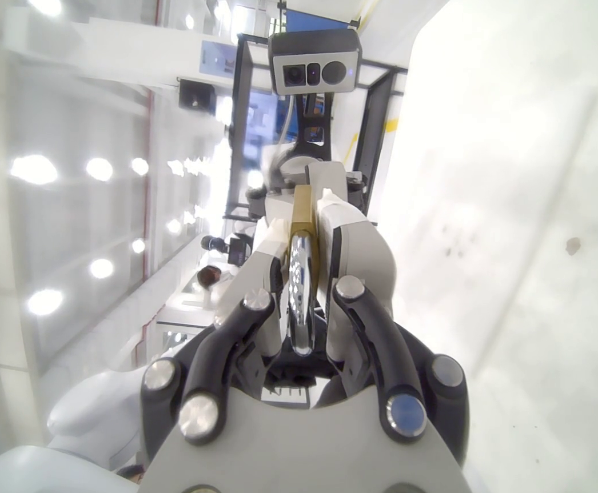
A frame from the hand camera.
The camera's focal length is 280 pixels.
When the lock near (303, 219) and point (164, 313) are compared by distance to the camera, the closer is the lock near (303, 219).
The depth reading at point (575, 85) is 0.2 m.
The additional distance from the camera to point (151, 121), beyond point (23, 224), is 1.8 m.
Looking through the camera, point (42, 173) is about 3.1 m away.
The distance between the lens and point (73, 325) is 4.0 m.
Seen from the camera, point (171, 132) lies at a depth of 5.2 m.
